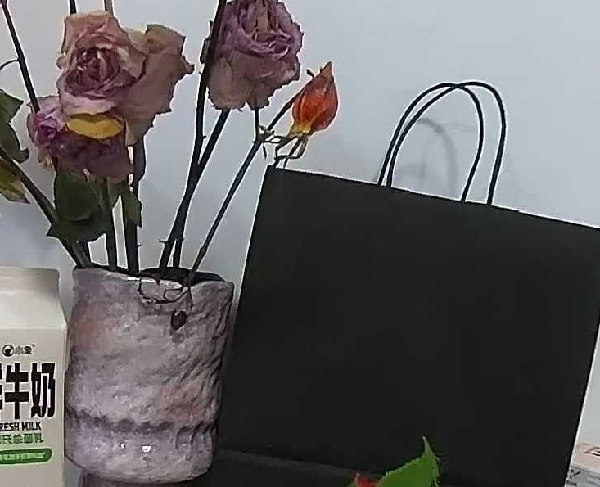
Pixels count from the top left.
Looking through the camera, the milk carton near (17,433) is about 15.2 inches away.
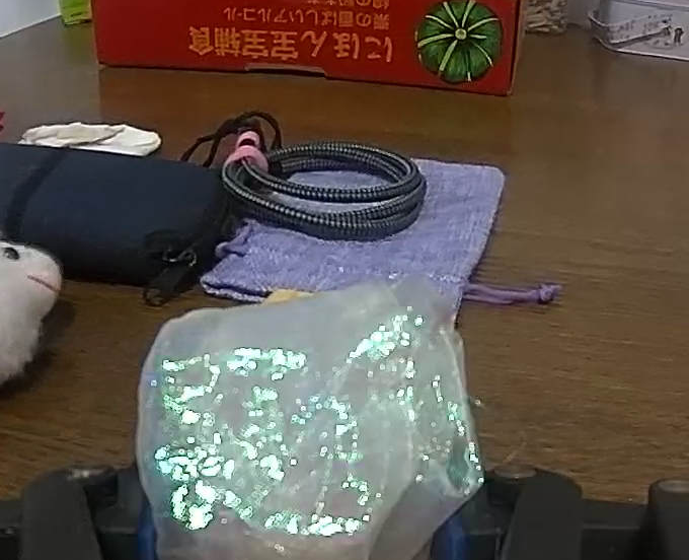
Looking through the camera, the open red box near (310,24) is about 20.2 inches away.
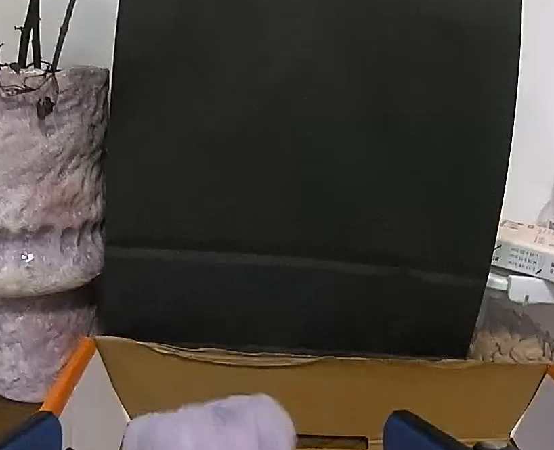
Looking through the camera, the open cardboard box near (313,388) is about 12.5 inches away.
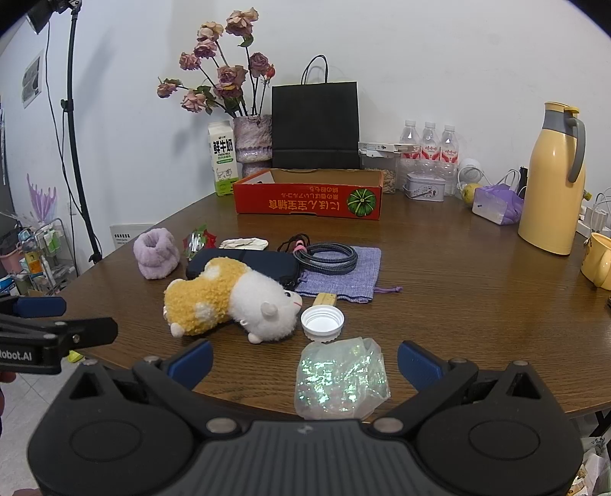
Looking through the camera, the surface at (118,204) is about 45.1 inches away.
